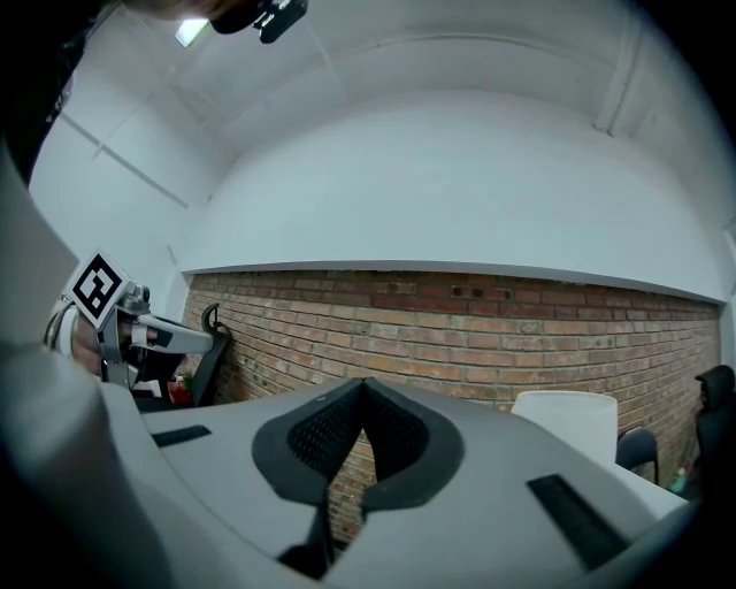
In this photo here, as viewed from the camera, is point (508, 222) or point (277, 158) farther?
point (277, 158)

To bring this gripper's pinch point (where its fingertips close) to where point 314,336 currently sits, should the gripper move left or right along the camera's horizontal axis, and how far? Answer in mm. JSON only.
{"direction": "left", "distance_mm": 218}

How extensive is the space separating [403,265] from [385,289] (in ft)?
0.476

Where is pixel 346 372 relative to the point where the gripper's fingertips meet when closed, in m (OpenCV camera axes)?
(-0.065, 0.266, 0.555)

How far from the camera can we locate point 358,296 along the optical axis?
0.742 m

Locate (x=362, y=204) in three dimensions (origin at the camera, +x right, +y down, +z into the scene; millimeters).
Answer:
(-8, -374, 693)

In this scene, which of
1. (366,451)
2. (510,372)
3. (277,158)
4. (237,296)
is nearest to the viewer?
(510,372)

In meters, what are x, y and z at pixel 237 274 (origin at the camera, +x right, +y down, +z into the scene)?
(-0.930, -0.133, 1.113)

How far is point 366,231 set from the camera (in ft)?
2.118

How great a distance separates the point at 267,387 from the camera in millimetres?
756

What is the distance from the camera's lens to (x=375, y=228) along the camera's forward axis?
63.6 centimetres

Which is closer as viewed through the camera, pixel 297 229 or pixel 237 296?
pixel 297 229

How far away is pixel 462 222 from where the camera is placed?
53.3cm

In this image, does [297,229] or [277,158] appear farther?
[277,158]

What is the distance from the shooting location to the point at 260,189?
3.586 ft

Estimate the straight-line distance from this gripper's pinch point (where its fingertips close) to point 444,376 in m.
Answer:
0.578

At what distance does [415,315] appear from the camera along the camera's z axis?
64.3 cm

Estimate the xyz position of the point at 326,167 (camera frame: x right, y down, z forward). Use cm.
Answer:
(-22.4, -72.8, 87.9)

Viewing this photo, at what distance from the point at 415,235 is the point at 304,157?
1078 mm

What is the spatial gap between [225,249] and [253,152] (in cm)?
156.1

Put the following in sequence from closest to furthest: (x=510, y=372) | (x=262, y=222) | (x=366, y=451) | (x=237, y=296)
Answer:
(x=510, y=372) → (x=366, y=451) → (x=262, y=222) → (x=237, y=296)

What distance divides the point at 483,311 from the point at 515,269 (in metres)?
0.184

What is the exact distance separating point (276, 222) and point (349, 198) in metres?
0.437

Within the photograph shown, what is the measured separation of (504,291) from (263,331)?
3.727 feet

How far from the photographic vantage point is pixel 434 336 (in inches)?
23.61

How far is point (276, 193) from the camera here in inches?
38.41

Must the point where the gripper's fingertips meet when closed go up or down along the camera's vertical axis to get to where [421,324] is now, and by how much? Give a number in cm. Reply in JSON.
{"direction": "down", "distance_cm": 6.8}
